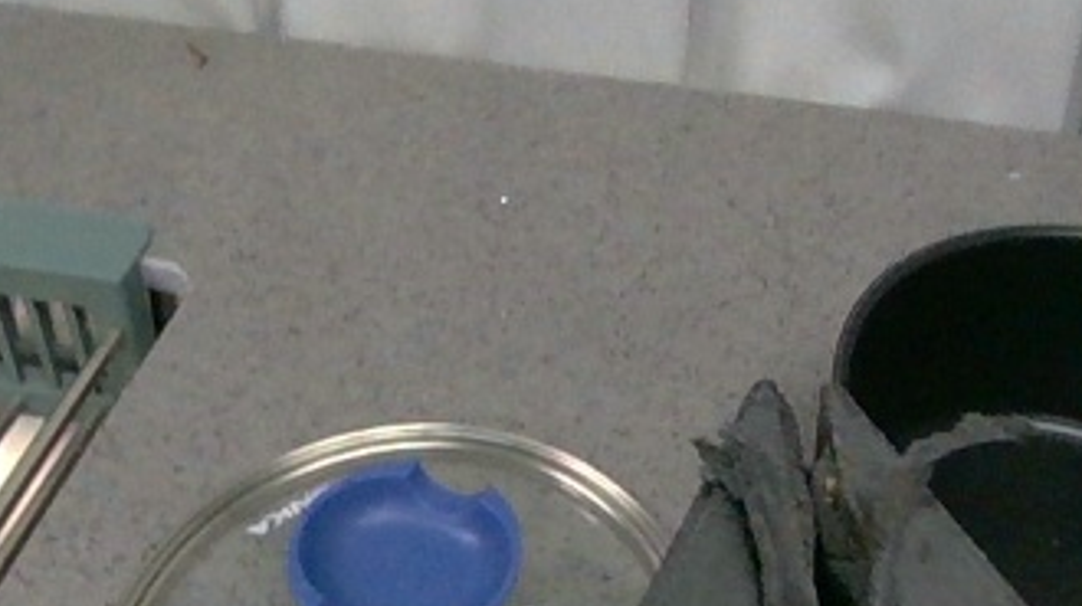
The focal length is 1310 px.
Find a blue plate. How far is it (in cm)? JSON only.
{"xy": [401, 561], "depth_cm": 34.6}
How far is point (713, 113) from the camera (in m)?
0.630
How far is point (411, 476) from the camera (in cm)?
36.2
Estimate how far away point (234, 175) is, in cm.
56.8
